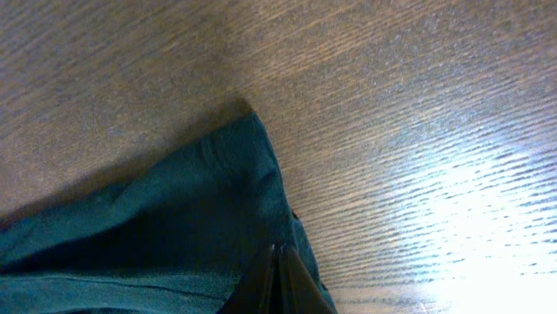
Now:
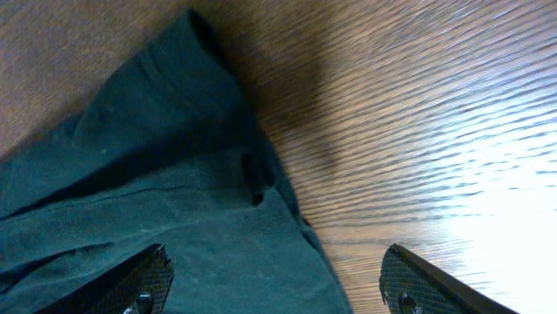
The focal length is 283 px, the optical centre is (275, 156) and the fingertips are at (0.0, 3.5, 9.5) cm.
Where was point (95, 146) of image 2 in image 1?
[134, 210]
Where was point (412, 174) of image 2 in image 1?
[410, 244]
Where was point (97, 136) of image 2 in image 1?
[138, 202]
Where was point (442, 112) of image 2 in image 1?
[433, 196]
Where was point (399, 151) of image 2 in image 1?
[398, 225]
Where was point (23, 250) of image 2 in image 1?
[20, 309]
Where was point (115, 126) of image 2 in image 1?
[157, 196]
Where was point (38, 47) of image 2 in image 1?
[86, 126]
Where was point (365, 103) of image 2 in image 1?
[373, 188]
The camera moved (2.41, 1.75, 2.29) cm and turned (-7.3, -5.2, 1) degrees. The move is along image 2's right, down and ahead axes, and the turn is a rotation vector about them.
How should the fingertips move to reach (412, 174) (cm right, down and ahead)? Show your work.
In image 1: (410, 244)
Lens distortion: small
With the camera's turn undone = (410, 244) rotated by (7.3, 5.2, -1) degrees = (439, 206)
Shift in y = 206 - 174 = 32 px
Pixels from centre = 206 - 156 = 50 px
Depth = (focal length × move down - pixels from centre × move ahead) / shift = (283 × 1.75 - 50 × 2.29) / 32 = (495.25 - 114.5) / 32 = 380.75 / 32 = 11.9 cm
Right of the camera = (x - centre x) × depth / focal length = (412 - 275) × 11.9 / 283 = 5.8 cm
Down from the camera = (y - centre y) × depth / focal length = (174 - 156) × 11.9 / 283 = 0.8 cm
Offset = (right, down, depth) - fingertips = (5.8, 0.8, 11.9) - (0.0, 3.5, 9.5) = (5.8, -2.7, 2.4) cm
Would closing now pinch that exact spot? no
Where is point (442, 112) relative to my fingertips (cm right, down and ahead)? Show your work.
In image 1: (433, 196)
Lens distortion: small
With the camera's turn undone = (433, 196) rotated by (7.3, 5.2, -1) degrees = (467, 158)
Shift in y = 158 - 112 = 46 px
Pixels from centre = 158 - 156 = 2 px
Depth = (focal length × move down - pixels from centre × move ahead) / shift = (283 × 1.75 - 2 × 2.29) / 46 = (495.25 - 4.58) / 46 = 490.67 / 46 = 10.7 cm
Right of the camera = (x - centre x) × depth / focal length = (442 - 275) × 10.7 / 283 = 6.3 cm
Down from the camera = (y - centre y) × depth / focal length = (112 - 156) × 10.7 / 283 = -1.7 cm
Offset = (right, down, depth) - fingertips = (6.3, -1.7, 10.7) - (0.0, 3.5, 9.5) = (6.3, -5.2, 1.2) cm
Would closing now pinch that exact spot? no
